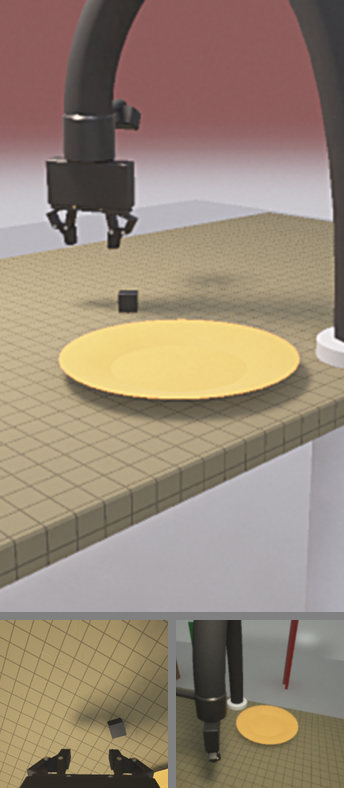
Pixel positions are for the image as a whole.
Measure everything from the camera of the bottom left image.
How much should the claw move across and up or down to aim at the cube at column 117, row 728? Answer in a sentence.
Move 1.7 in right and 0.4 in up to align with the cube at column 117, row 728.
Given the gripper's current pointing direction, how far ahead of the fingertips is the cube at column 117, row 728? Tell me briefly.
The cube at column 117, row 728: 2.2 in.
